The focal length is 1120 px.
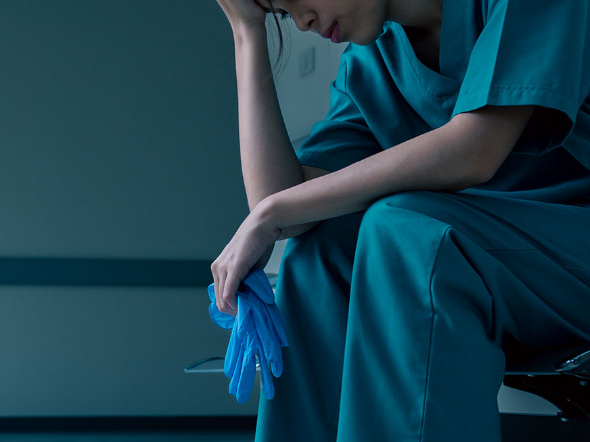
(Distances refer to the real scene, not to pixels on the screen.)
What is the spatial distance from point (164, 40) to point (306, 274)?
19.2ft

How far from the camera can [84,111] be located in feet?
21.9

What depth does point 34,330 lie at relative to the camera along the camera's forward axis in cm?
653

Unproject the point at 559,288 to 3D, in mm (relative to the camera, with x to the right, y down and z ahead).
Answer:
(247, 62, 1060)

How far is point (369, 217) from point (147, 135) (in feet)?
19.1

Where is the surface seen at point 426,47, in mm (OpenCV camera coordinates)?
(159, -211, 1355)

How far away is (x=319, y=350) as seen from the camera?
111 cm

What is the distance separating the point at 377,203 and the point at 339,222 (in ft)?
0.39

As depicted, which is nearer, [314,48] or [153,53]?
[314,48]

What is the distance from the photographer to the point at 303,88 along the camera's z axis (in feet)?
12.7

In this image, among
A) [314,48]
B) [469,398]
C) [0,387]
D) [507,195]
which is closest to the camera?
[469,398]

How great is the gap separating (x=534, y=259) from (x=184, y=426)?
5.83 meters

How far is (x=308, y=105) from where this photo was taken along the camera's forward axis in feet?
12.5

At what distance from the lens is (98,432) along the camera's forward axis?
6.31m

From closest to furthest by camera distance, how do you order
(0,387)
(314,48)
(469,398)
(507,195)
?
1. (469,398)
2. (507,195)
3. (314,48)
4. (0,387)

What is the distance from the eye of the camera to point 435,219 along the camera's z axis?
998mm

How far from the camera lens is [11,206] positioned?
257 inches

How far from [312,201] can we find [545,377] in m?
0.49

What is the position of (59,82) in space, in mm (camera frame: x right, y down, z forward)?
(-1419, -836, 6627)

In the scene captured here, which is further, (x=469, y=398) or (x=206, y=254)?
(x=206, y=254)

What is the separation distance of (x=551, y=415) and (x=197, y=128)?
4645 millimetres

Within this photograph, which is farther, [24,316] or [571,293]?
[24,316]

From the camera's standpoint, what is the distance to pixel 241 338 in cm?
115
